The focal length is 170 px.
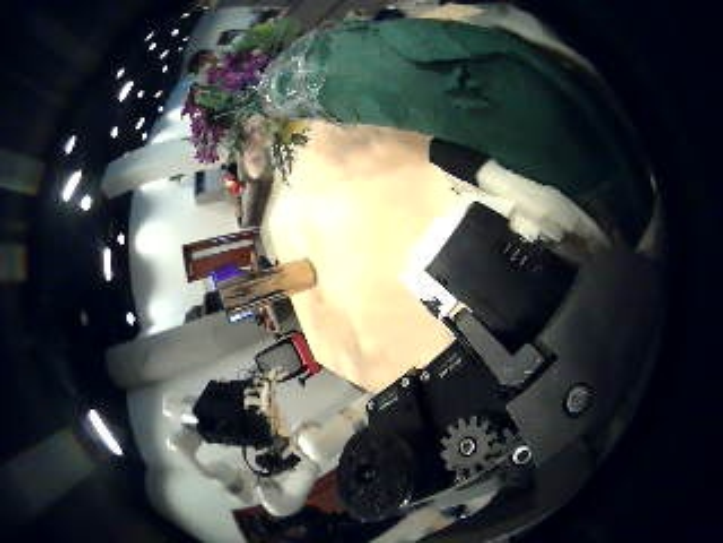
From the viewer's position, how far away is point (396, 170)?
0.246 m

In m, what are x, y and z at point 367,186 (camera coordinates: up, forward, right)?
(0.149, 0.299, 0.020)

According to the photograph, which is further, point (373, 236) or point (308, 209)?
point (308, 209)

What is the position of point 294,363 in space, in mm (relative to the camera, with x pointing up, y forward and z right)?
(-1179, 1870, -758)

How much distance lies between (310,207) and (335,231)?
13.7 cm

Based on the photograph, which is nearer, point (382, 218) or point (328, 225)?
point (382, 218)

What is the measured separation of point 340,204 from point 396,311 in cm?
25.5

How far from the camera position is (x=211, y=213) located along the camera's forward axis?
3370 millimetres

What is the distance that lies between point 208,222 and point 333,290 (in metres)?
4.724

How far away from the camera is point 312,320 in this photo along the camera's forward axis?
650 millimetres

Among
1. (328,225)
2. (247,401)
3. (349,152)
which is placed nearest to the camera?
(247,401)

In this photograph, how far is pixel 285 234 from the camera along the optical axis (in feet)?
2.175

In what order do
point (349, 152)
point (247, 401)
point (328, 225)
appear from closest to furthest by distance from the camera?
point (247, 401), point (349, 152), point (328, 225)

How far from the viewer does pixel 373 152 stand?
0.267 meters

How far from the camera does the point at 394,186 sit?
0.258m

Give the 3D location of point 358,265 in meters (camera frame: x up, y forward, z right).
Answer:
(0.003, 0.370, 0.003)

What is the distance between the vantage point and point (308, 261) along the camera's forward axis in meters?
0.535

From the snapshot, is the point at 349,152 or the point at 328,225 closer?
the point at 349,152

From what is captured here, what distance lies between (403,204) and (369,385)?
19.89 inches

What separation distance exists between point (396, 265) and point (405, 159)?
174 mm

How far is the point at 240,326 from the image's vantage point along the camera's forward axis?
2.192 m

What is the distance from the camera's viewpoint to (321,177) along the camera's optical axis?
0.396 meters

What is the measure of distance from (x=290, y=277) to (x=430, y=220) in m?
0.398
